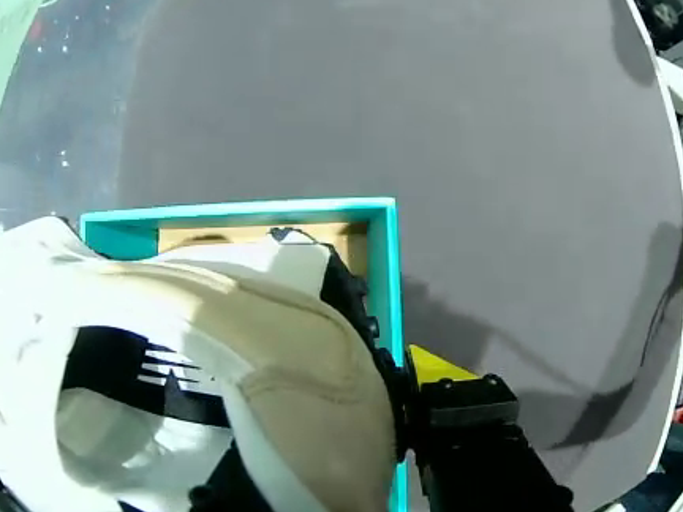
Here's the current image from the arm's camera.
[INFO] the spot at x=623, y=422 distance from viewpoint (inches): 15.5
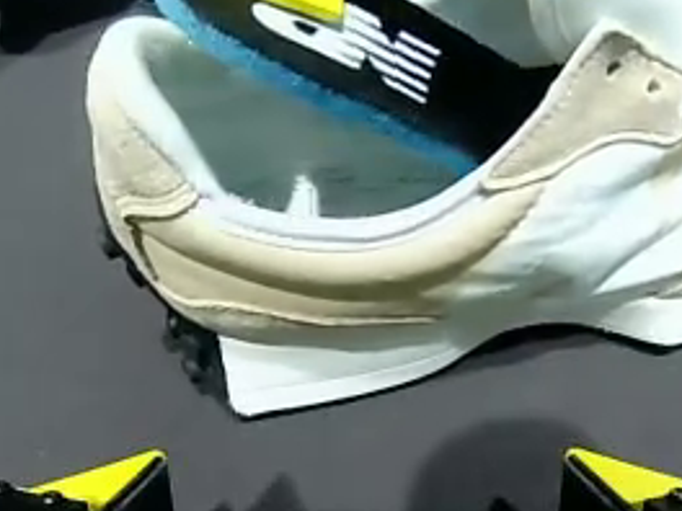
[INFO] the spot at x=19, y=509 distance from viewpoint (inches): 2.6
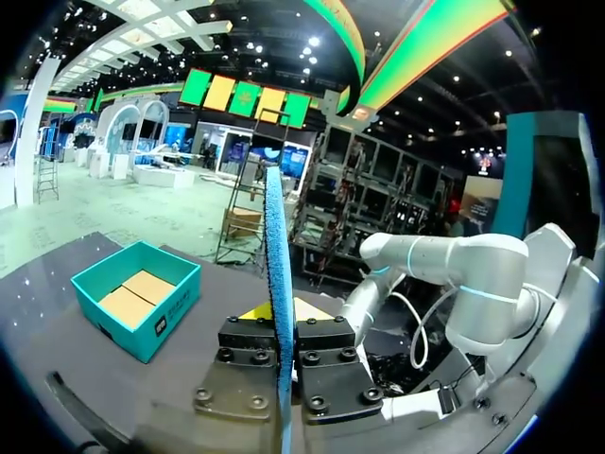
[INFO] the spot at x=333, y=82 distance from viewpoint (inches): 205.8
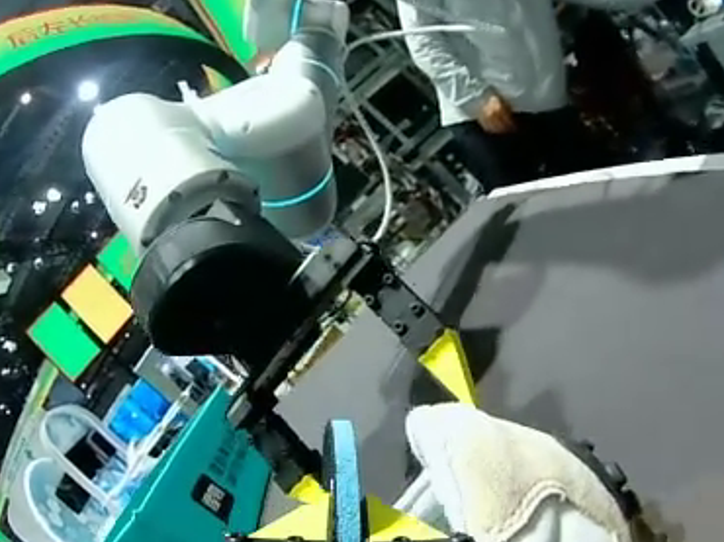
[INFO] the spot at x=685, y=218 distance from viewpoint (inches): 10.0
